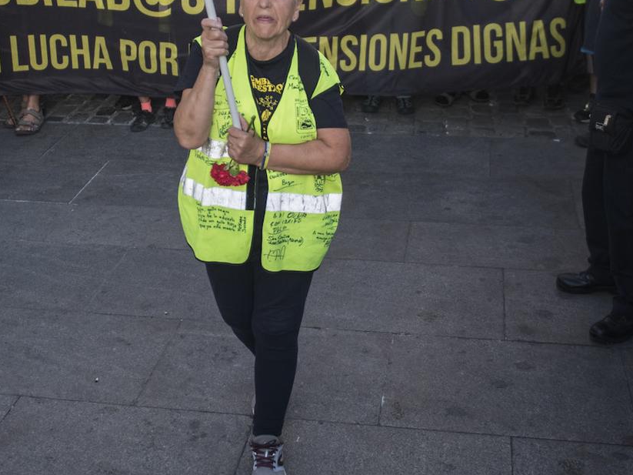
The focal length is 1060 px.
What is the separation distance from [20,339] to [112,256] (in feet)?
3.02

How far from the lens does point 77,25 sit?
7549 millimetres

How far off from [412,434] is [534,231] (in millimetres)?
2073

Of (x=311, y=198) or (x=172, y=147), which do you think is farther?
(x=172, y=147)

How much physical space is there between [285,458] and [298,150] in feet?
3.88

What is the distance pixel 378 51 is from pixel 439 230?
2243 millimetres

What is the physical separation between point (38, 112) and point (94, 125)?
0.43 meters

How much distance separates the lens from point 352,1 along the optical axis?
7453 mm

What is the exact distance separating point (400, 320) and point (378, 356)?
34 cm

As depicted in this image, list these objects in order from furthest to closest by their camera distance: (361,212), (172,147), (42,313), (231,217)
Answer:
(172,147)
(361,212)
(42,313)
(231,217)

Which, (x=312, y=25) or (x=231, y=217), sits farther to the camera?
(x=312, y=25)

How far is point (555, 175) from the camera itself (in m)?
6.48

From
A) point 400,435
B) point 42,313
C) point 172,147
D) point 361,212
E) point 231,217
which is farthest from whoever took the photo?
point 172,147

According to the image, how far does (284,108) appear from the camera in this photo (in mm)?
3317

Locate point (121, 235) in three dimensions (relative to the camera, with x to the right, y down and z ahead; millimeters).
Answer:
(-1067, -14, 5732)

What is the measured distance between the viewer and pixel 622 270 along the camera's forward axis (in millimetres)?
4562

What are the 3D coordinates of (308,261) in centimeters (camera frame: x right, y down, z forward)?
(-3, 7, 341)

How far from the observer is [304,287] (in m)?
3.48

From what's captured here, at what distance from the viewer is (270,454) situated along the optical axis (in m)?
3.59

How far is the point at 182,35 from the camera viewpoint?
750 cm

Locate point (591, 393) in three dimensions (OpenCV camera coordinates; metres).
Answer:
(1.07, 0.60, 4.22)

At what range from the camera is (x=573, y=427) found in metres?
3.98

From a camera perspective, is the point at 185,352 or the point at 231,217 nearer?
the point at 231,217
